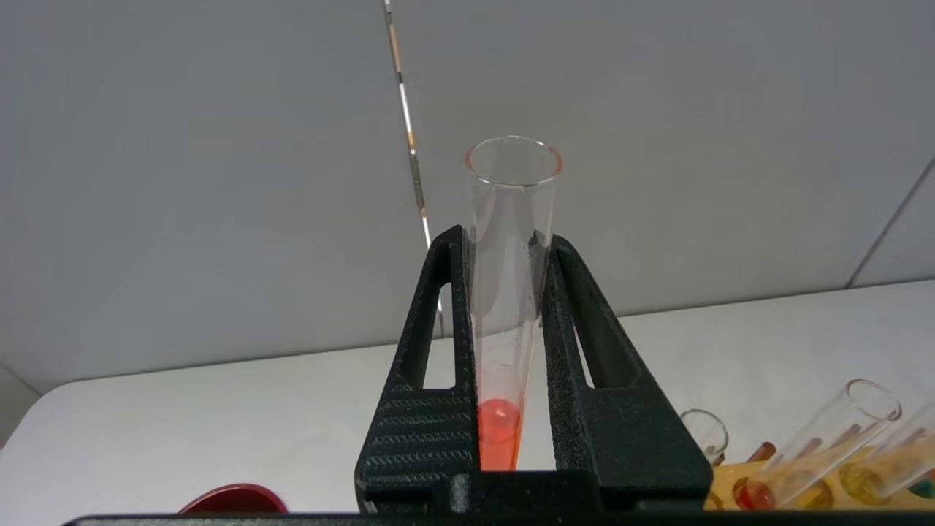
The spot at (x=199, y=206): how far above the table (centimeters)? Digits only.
18.4

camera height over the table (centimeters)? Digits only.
36.6

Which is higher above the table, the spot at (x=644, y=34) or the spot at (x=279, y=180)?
spot at (x=644, y=34)

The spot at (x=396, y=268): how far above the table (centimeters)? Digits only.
9.8

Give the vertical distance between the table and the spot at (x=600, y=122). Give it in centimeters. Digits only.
21.3

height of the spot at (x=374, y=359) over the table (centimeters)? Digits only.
0.0

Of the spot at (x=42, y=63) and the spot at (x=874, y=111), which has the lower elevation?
spot at (x=874, y=111)

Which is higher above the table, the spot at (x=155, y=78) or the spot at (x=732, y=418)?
spot at (x=155, y=78)

